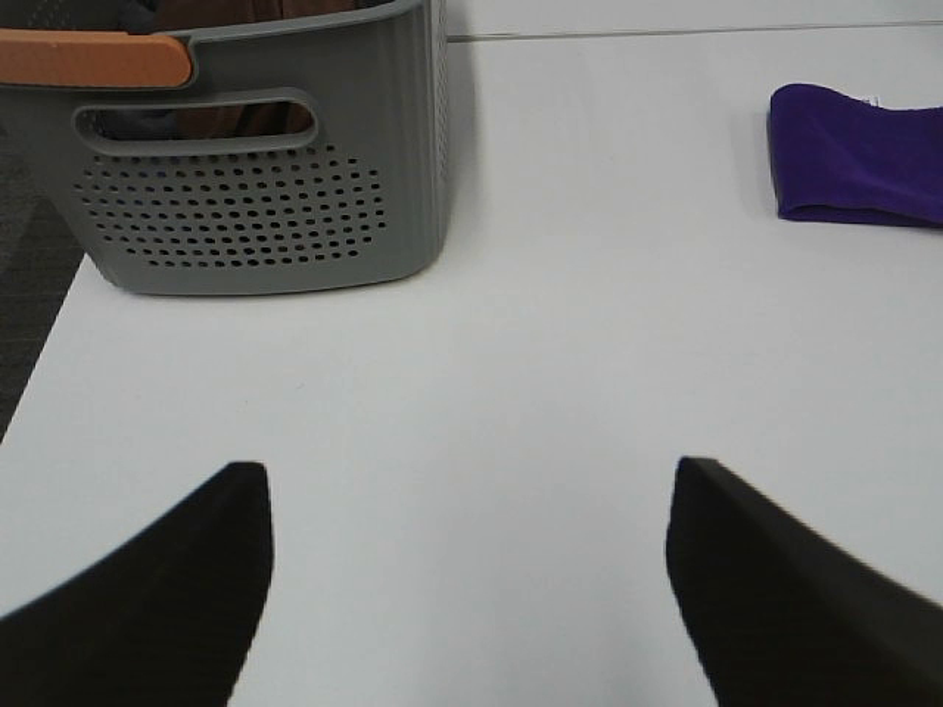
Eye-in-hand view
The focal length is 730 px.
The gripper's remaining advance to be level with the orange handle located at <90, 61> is 0.244 m.
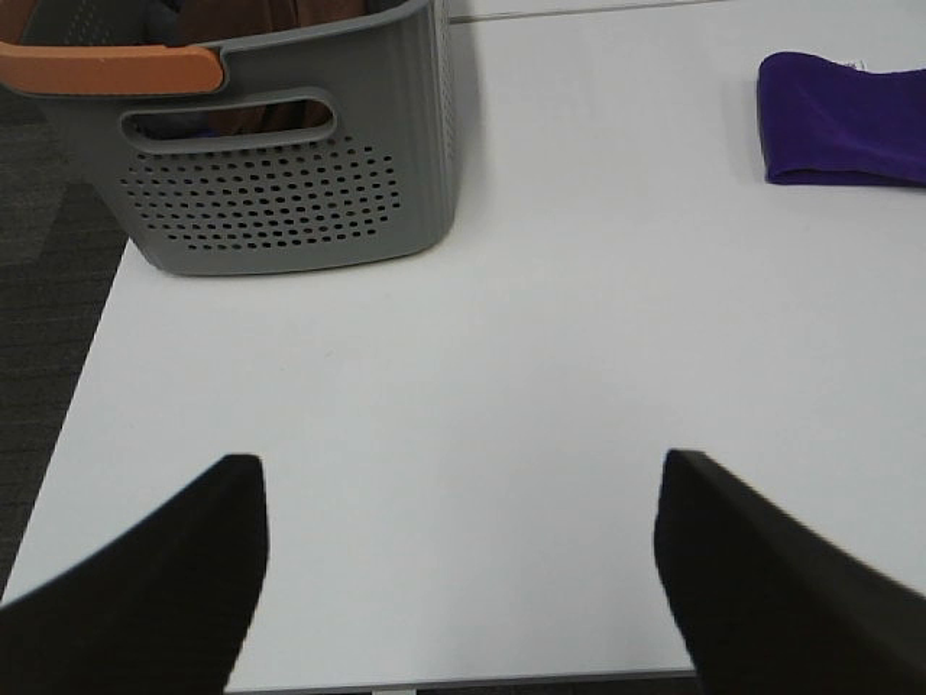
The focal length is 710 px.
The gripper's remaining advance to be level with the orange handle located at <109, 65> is 0.277 m.
